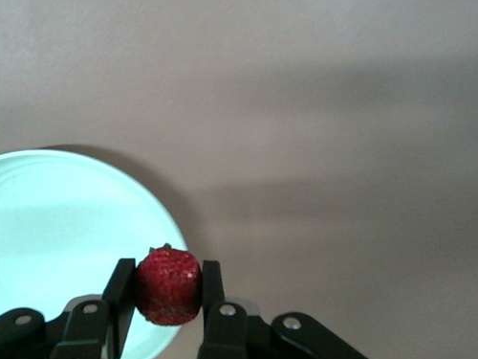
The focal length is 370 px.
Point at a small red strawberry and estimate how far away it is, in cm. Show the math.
Position in the image: (167, 276)
Edge pixels: (167, 244), (167, 325)
Apparent size = 325 - 244 = 81 px
Real size ≈ 3.3 cm
Depth = focal length · real size / apparent size = 370 · 3.3 / 81 = 15.1 cm
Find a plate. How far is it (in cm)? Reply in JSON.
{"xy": [32, 228], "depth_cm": 27.9}
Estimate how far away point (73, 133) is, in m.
0.263
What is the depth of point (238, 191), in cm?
27.7
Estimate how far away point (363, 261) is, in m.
0.295
